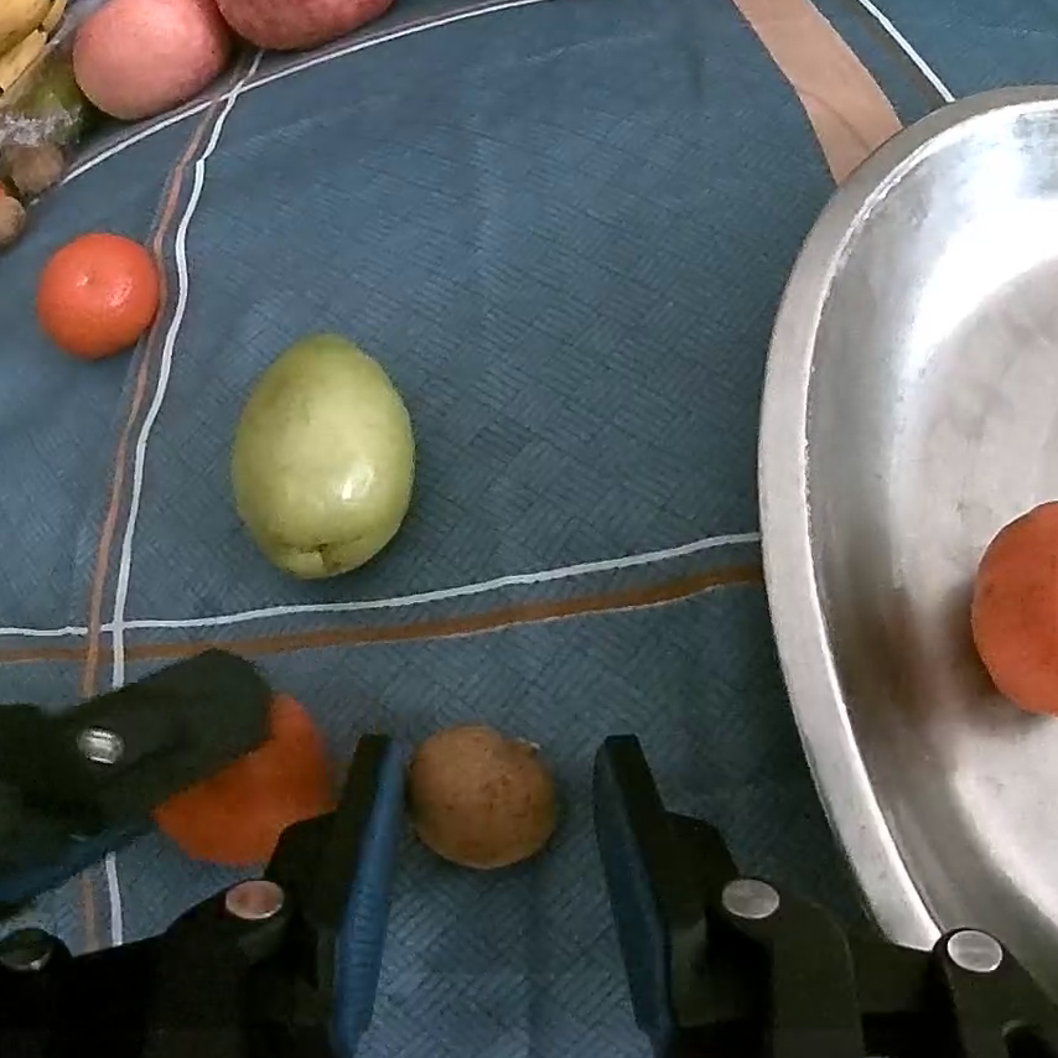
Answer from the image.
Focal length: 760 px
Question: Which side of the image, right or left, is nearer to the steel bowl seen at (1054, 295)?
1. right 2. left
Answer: 1. right

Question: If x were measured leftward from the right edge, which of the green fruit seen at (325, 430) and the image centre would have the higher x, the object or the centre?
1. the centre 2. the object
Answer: 2. the object

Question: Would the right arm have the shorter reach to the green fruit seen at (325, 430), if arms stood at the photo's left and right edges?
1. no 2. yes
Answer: 1. no

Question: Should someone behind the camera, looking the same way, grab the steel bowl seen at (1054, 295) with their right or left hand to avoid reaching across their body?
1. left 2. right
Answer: 2. right

